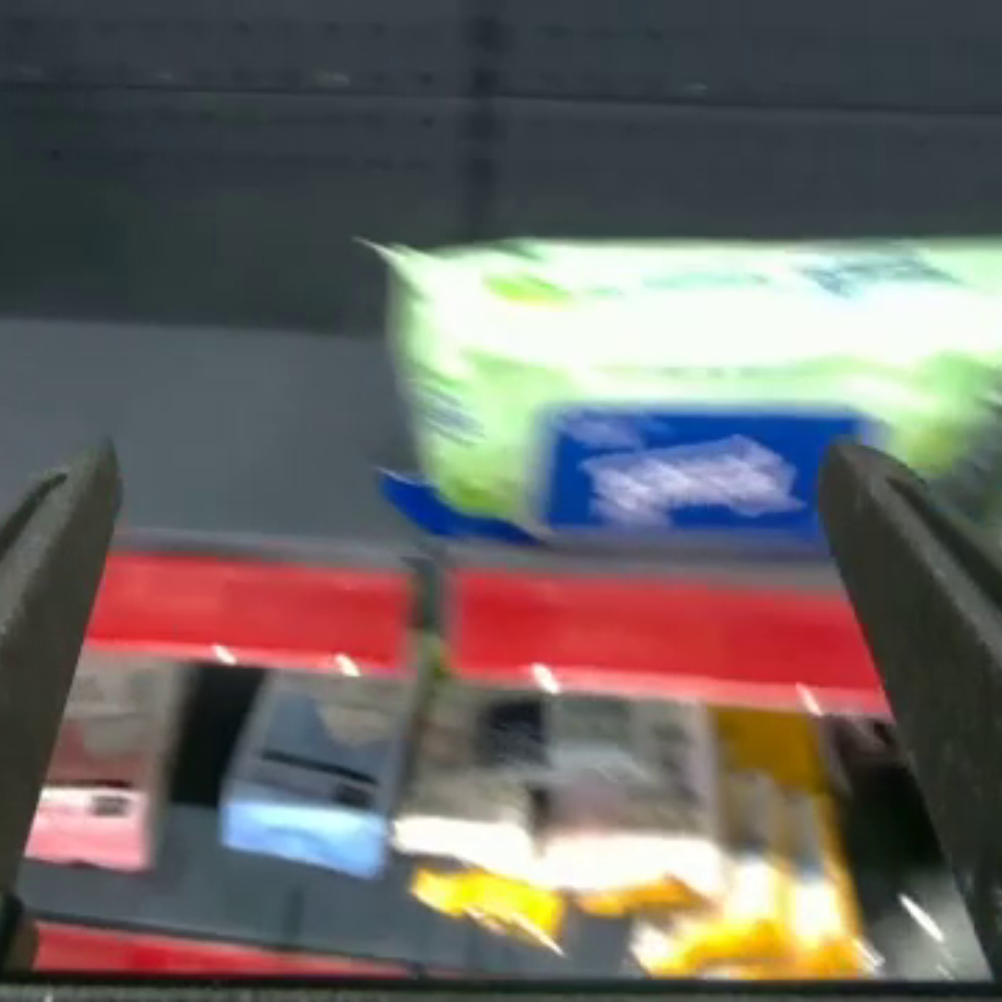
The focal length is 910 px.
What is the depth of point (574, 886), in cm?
68.6
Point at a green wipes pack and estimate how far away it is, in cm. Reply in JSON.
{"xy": [633, 374], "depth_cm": 26.5}
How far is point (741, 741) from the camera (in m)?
0.708
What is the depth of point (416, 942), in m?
0.664
